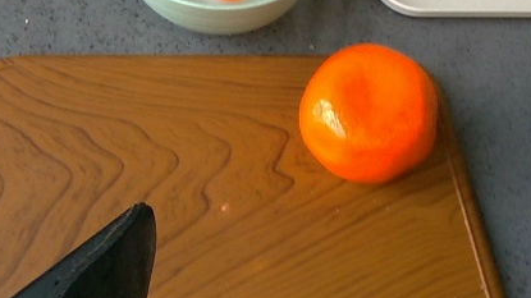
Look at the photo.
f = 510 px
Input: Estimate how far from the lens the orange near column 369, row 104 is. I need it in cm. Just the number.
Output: 25.1
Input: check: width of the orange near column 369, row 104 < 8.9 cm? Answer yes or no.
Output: yes
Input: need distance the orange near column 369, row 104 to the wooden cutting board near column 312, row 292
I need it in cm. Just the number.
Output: 9.8
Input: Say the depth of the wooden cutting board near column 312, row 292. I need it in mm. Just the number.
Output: 254
